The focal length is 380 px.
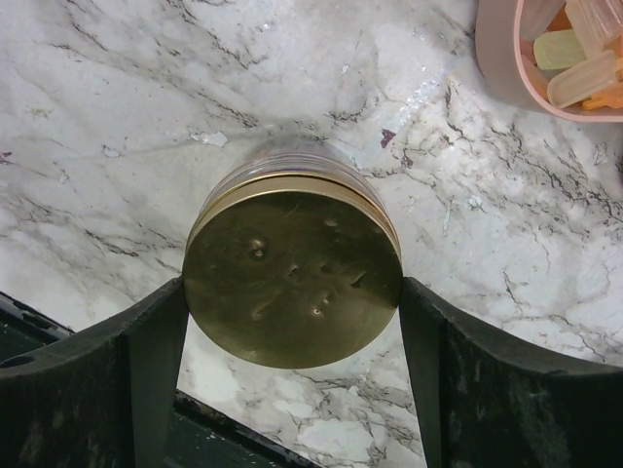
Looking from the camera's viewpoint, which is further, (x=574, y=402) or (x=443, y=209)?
(x=443, y=209)

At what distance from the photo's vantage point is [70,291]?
22.5 centimetres

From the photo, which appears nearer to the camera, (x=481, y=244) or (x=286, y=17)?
(x=286, y=17)

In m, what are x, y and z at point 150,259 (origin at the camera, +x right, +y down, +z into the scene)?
(-0.094, 0.013, 0.219)

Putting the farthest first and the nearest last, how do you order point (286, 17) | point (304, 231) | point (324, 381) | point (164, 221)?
point (324, 381)
point (164, 221)
point (286, 17)
point (304, 231)

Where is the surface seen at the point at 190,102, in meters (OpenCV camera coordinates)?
(-0.061, -0.065, 0.186)

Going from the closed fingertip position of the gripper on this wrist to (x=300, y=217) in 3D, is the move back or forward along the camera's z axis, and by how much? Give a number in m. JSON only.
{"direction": "back", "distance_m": 0.019}

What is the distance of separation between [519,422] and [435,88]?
0.165 meters

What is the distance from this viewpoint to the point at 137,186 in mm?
202

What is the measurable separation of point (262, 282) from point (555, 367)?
98 millimetres

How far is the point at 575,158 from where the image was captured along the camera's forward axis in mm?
202

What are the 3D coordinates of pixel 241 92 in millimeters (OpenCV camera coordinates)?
(-35, -70, 185)

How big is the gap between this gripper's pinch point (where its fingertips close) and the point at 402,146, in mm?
96

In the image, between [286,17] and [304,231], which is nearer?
[304,231]

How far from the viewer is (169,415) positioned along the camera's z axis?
0.366 feet

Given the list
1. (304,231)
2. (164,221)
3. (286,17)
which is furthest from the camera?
(164,221)

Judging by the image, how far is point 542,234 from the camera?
219 millimetres

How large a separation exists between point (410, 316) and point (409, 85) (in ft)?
0.384

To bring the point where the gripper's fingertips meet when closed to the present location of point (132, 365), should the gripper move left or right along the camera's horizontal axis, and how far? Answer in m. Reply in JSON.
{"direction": "left", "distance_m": 0.037}

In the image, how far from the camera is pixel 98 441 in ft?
0.249

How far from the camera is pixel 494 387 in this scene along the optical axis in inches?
2.65

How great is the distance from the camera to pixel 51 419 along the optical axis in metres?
0.063

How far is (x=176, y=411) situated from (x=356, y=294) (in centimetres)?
7.2

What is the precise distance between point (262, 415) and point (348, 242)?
0.188 metres

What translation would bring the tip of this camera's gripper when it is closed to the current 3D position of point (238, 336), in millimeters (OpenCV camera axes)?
(-25, 20, 2)

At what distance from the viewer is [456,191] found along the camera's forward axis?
20.7 cm
